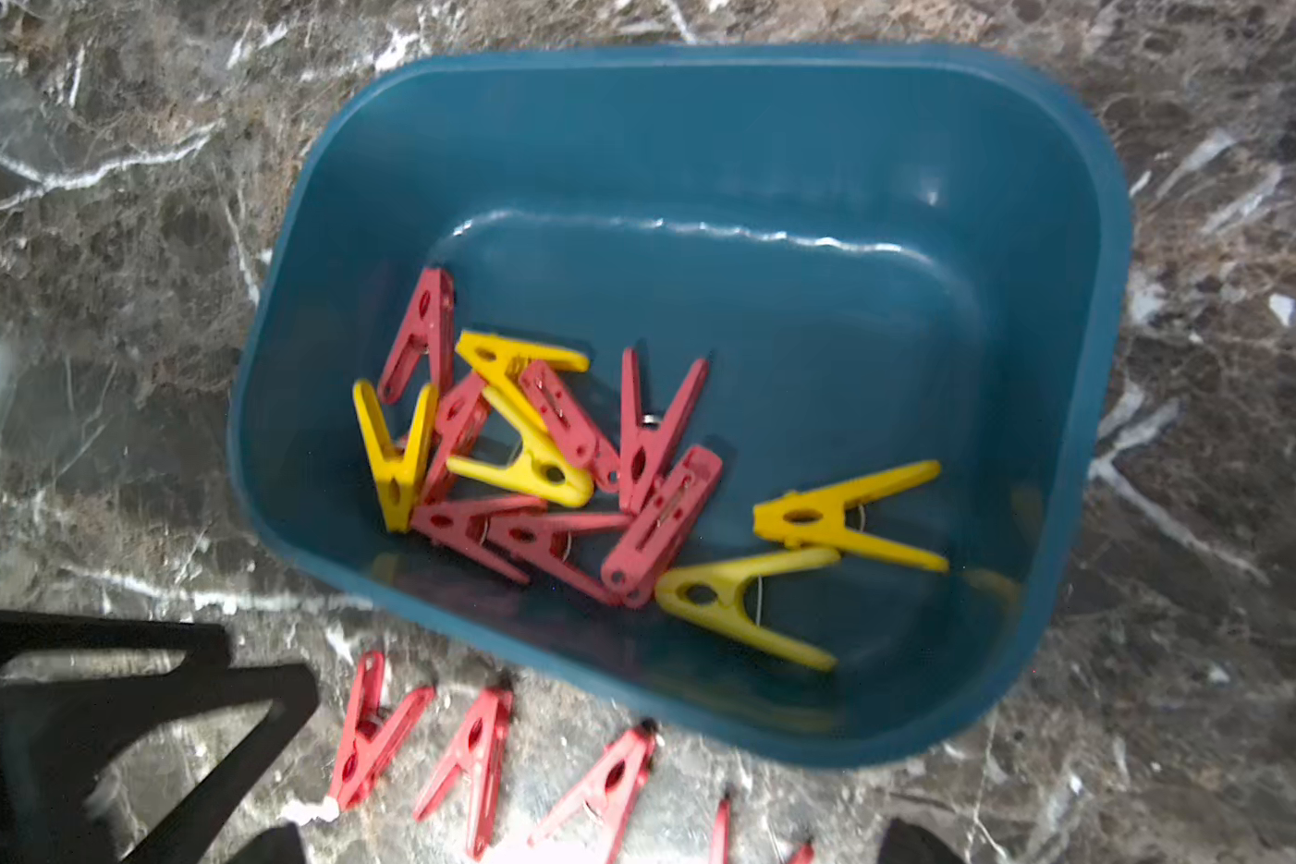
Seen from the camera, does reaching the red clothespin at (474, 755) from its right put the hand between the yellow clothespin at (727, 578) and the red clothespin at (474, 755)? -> Yes
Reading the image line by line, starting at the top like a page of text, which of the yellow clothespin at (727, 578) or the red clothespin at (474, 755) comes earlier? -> The yellow clothespin
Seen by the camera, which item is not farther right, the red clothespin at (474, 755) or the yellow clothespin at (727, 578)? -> The red clothespin
